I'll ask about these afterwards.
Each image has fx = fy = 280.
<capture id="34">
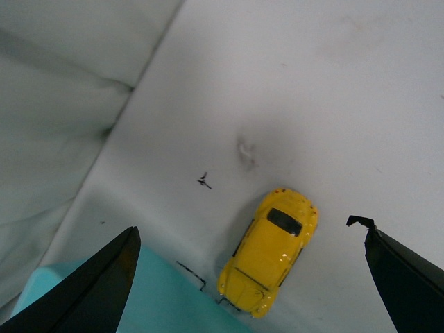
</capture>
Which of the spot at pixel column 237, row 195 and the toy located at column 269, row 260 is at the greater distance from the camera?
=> the spot at pixel column 237, row 195
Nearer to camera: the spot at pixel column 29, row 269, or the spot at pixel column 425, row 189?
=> the spot at pixel column 425, row 189
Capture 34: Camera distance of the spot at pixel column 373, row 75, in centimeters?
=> 21.3 cm
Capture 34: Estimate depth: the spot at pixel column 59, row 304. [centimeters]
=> 6.4 cm
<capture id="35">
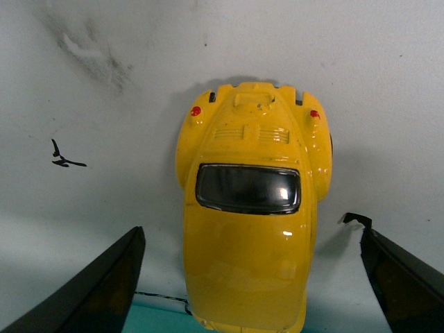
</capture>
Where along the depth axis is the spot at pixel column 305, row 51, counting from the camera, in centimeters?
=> 8.2 cm
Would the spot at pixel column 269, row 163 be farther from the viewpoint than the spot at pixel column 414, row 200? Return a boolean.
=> false
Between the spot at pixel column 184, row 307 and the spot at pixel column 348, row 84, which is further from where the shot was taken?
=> the spot at pixel column 184, row 307
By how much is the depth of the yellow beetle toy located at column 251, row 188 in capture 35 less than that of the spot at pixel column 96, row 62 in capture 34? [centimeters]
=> 12.7 cm
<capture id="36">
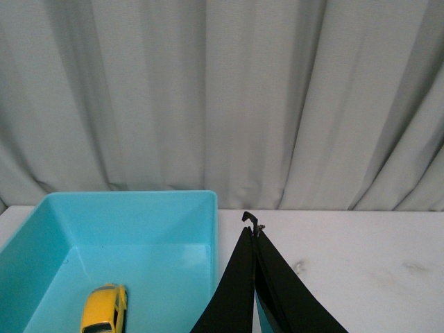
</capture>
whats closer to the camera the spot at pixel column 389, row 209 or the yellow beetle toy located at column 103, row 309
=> the yellow beetle toy located at column 103, row 309
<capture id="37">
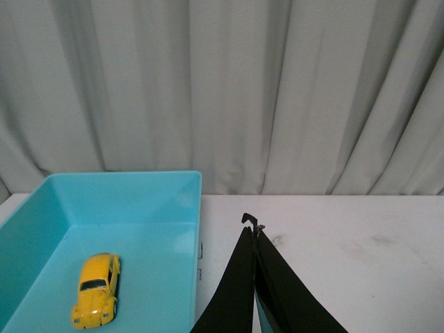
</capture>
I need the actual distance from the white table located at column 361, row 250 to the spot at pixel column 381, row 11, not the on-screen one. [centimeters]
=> 35.4 cm
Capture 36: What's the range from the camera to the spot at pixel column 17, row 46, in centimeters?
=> 32.0 cm
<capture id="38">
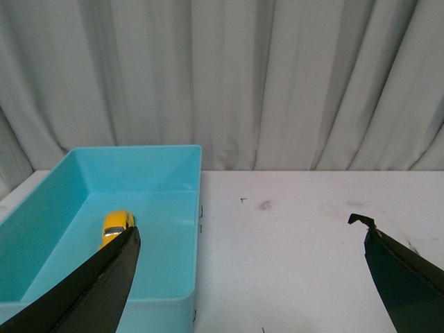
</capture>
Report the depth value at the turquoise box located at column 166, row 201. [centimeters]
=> 52.1 cm
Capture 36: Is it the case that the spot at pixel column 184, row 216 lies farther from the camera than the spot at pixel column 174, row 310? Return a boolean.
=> true
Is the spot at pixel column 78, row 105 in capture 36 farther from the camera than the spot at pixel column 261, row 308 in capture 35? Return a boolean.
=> true
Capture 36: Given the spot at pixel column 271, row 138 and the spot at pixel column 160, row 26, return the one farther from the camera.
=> the spot at pixel column 271, row 138
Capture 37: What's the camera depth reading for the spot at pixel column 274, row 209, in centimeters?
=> 52.4 cm
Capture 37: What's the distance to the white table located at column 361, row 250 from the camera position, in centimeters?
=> 44.5 cm
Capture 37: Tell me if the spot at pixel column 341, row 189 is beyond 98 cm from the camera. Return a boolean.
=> false
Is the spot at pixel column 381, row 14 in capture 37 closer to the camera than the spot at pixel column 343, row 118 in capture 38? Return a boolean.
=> true
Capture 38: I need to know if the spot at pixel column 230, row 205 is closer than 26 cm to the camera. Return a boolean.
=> false
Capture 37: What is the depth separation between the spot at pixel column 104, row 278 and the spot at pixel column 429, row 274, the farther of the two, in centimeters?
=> 7.0 cm
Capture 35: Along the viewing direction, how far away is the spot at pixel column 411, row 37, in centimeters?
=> 7.6 cm
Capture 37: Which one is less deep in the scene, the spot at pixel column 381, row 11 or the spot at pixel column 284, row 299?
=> the spot at pixel column 284, row 299
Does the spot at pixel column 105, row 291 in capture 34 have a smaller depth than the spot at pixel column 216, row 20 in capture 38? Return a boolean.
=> true
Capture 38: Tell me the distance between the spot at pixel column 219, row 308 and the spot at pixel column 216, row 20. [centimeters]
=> 41.0 cm
